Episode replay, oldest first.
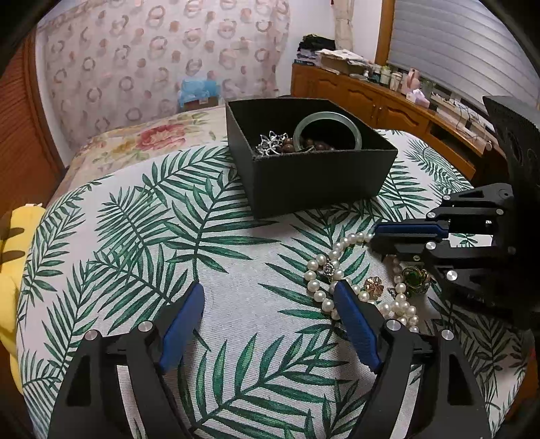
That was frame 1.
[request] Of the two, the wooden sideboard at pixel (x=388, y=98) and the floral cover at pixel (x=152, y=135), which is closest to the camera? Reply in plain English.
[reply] From the camera's viewpoint, the closer of the wooden sideboard at pixel (x=388, y=98) and the floral cover at pixel (x=152, y=135) is the floral cover.
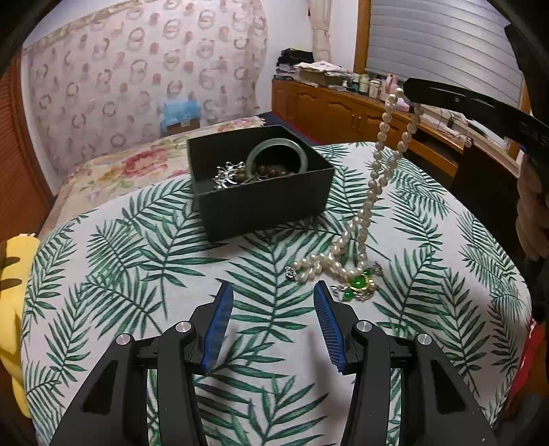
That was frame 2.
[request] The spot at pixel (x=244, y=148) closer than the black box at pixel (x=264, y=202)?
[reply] Nope
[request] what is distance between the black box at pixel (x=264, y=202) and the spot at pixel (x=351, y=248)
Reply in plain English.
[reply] Measured in 3D, the distance from the black box at pixel (x=264, y=202) to the spot at pixel (x=351, y=248) is 3.7 inches.
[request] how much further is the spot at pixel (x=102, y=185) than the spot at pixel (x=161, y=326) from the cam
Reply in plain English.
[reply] The distance from the camera to the spot at pixel (x=102, y=185) exceeds that to the spot at pixel (x=161, y=326) by 24.4 inches.
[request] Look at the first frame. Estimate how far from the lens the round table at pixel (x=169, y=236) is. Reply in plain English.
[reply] The range from the camera to the round table at pixel (x=169, y=236) is 5.8 inches.
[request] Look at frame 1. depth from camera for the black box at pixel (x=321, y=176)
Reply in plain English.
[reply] Measured from the camera, the black box at pixel (x=321, y=176) is 5.6 inches away.
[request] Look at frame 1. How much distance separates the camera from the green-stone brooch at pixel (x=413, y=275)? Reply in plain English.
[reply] Relative to the camera, the green-stone brooch at pixel (x=413, y=275) sits at a depth of 5.1 inches.
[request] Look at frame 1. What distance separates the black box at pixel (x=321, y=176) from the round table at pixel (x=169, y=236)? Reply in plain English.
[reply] The black box at pixel (x=321, y=176) and the round table at pixel (x=169, y=236) are 4.8 inches apart.
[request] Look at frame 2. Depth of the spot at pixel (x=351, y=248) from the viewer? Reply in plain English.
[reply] From where the picture was taken, the spot at pixel (x=351, y=248) is about 7.7 inches away.
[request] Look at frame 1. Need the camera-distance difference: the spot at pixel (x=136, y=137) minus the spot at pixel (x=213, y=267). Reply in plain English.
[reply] The depth of the spot at pixel (x=136, y=137) exceeds that of the spot at pixel (x=213, y=267) by 28.9 inches.
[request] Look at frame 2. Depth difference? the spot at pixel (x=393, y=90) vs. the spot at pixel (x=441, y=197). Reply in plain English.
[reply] Subtracting the depth of the spot at pixel (x=441, y=197) from that of the spot at pixel (x=393, y=90) gives 32.5 inches.
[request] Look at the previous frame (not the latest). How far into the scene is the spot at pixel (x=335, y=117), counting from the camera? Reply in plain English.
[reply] From where the picture was taken, the spot at pixel (x=335, y=117) is about 7.7 inches away.
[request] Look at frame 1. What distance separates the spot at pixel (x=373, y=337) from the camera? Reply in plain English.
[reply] The camera is separated from the spot at pixel (x=373, y=337) by 2.7 inches.
